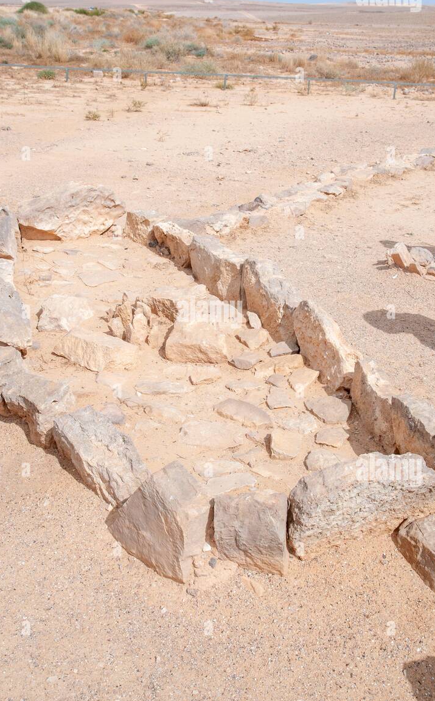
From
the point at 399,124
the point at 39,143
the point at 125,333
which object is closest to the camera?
the point at 125,333

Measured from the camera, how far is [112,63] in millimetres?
22357

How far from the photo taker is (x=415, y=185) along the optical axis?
11001mm

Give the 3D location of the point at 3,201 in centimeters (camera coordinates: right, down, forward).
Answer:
(-315, -219, 912)

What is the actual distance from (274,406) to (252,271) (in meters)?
1.73

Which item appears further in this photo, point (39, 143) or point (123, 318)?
point (39, 143)

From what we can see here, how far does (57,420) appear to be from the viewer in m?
4.10

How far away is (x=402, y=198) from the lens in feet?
33.8

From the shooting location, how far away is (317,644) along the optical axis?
3.11 meters

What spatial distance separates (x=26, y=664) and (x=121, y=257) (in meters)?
5.24

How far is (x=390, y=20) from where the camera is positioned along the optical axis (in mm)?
75532

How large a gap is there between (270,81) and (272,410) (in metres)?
19.1

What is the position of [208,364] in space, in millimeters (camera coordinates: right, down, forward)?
(-72, 115, 5256)

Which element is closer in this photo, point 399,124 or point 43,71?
point 399,124

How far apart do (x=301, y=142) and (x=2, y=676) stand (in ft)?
41.2

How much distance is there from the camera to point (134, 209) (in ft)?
30.2

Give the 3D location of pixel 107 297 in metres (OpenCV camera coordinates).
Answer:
(-1.13, -0.54, 6.39)

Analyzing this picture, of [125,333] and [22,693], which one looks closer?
[22,693]

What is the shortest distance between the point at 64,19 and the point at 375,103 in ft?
84.0

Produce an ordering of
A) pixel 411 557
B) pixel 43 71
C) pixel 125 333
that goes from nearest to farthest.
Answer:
pixel 411 557 < pixel 125 333 < pixel 43 71

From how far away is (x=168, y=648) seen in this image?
3081 mm

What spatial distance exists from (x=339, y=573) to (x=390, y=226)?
665 cm

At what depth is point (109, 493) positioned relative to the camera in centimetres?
379
